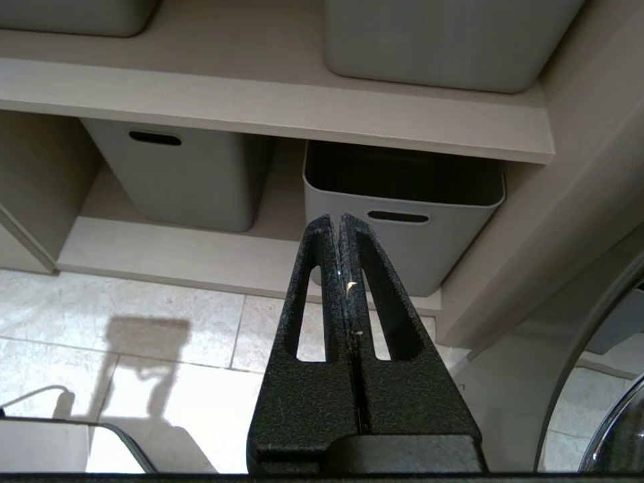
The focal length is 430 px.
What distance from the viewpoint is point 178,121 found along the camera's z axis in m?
0.453

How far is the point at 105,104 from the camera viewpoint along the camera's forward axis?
44.9 centimetres

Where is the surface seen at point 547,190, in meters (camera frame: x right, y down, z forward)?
(0.229, -0.052, 0.453)

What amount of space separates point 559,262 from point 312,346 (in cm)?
44.0

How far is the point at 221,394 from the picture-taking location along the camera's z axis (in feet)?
2.413

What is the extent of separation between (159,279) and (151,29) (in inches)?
18.07

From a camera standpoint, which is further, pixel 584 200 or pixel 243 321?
pixel 243 321

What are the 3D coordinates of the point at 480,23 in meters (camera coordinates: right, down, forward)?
(0.146, -0.201, 0.407)

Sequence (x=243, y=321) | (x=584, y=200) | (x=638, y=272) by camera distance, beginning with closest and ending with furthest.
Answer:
(x=638, y=272) < (x=584, y=200) < (x=243, y=321)

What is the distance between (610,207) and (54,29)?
0.625 meters

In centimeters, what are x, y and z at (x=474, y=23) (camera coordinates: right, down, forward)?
(14.0, -20.1, 40.7)

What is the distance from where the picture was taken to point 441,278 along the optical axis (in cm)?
71.9

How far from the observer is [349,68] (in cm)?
46.8

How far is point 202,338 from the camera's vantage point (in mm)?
777

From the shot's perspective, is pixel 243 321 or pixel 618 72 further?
pixel 243 321

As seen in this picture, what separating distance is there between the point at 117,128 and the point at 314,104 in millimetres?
328

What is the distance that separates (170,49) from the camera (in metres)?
0.490

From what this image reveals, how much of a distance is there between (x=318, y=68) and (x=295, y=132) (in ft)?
0.290

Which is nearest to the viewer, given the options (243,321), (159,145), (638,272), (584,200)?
(638,272)

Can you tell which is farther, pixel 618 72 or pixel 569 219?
pixel 569 219

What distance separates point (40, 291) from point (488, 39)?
84.3 cm

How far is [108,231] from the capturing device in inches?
32.86

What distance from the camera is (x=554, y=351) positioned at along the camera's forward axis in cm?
40.3
